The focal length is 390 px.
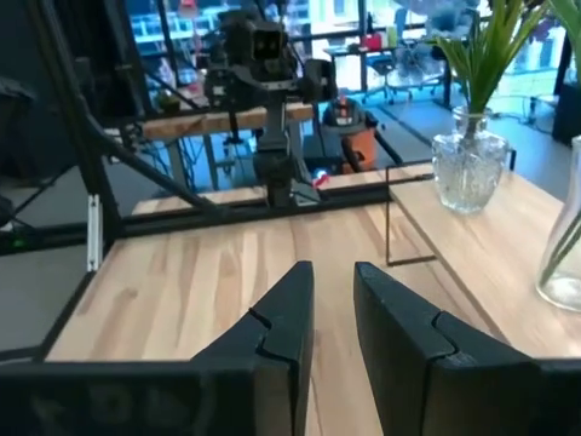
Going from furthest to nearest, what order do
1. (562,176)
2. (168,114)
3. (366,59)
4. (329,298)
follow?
(366,59) → (562,176) → (168,114) → (329,298)

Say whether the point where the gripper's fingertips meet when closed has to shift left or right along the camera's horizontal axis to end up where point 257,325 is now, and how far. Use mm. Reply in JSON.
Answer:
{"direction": "left", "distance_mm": 20}

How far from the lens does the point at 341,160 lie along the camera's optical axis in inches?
96.48

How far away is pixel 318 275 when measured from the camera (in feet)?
2.16

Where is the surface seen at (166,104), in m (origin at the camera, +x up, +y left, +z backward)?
(0.544, 0.594, -1.903)

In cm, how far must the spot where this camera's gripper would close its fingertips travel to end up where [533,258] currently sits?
37.5

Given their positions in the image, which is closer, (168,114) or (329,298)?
(329,298)

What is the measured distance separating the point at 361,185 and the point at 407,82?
4.21 metres

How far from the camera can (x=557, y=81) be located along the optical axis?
4003 mm

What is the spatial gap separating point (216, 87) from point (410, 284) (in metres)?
0.41

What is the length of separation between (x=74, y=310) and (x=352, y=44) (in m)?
4.45

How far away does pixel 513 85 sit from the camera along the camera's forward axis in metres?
4.41

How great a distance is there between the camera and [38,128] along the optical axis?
350.0 centimetres

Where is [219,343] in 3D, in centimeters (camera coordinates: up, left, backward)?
(-2.0, 1.1, -6.5)

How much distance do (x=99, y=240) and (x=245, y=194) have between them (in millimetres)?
343

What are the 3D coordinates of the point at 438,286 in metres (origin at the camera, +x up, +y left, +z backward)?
(-0.105, -0.229, -0.598)

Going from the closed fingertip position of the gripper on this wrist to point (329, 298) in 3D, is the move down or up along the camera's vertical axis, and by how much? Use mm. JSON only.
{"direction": "down", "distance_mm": 105}

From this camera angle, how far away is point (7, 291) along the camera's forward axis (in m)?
2.25

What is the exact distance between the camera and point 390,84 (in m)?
4.62

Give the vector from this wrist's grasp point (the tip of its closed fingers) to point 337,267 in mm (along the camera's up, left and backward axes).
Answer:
(-66, -66, -565)

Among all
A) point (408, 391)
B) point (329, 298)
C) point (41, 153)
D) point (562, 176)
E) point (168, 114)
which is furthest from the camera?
point (41, 153)

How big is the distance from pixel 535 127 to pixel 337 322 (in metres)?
3.98

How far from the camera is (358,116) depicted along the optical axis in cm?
301.8

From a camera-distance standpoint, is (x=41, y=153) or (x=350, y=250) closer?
(x=350, y=250)

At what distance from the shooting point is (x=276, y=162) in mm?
791

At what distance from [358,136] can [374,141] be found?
0.18m

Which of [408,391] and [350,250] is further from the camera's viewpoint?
[350,250]
